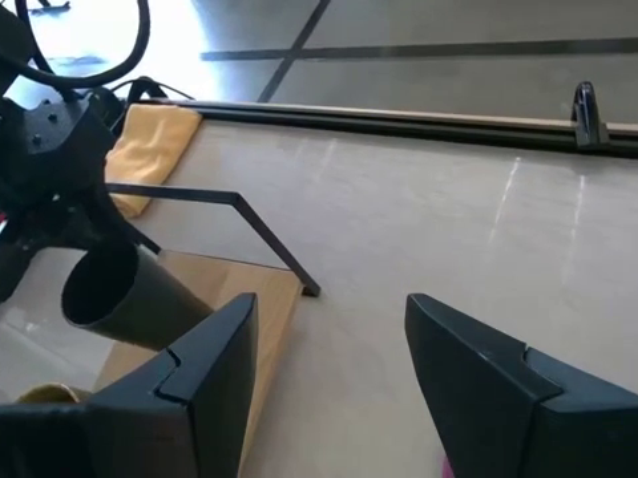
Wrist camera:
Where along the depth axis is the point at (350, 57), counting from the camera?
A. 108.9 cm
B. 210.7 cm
B.
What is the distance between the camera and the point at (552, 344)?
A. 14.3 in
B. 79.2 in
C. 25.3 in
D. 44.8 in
A.
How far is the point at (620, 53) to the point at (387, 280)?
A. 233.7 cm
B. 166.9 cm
B.
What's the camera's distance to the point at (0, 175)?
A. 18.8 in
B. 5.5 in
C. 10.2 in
C.
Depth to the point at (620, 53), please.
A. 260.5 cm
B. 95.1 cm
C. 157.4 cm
C.
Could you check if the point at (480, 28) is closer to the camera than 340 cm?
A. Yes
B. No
A.
